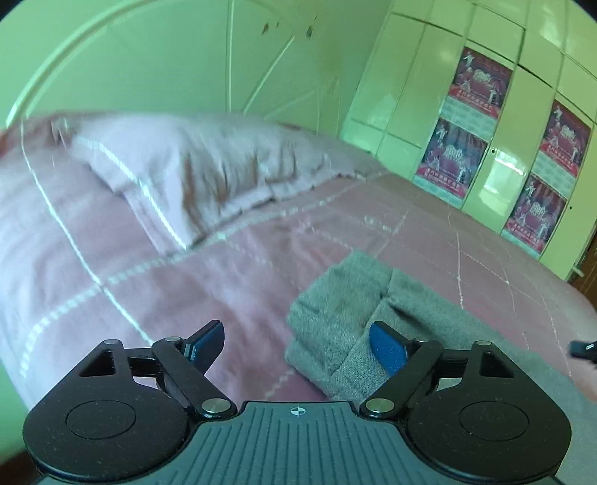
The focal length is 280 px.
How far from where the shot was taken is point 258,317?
0.196 meters

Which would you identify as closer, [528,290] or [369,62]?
[528,290]

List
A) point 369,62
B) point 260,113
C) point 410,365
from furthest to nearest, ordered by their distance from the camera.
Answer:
point 369,62 > point 260,113 > point 410,365

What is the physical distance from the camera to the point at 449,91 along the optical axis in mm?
1393

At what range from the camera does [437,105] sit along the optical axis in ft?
4.819

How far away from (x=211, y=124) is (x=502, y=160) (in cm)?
180.4

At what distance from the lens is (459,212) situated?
3.723 ft

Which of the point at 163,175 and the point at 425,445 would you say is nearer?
the point at 425,445

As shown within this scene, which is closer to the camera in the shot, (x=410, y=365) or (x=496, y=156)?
(x=410, y=365)

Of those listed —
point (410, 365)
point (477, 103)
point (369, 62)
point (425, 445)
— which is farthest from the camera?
point (369, 62)

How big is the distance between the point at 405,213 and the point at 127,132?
0.577 m

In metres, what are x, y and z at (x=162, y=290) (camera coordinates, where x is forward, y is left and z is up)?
(0.187, 0.100, -0.023)

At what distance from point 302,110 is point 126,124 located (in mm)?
1018

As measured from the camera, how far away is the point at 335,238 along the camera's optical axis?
1.237ft

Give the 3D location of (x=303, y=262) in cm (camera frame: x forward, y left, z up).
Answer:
(28.8, -0.4, -0.4)

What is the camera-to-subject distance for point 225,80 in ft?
2.246

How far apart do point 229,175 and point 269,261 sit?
170 millimetres

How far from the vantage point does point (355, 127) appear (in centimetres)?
177.0

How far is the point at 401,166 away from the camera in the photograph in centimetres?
173.1

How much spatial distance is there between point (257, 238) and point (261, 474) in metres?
0.266

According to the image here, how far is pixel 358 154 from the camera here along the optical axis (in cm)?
115.0

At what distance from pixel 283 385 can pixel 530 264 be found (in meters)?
1.176

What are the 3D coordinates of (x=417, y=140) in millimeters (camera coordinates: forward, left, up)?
(1620, -781, 784)
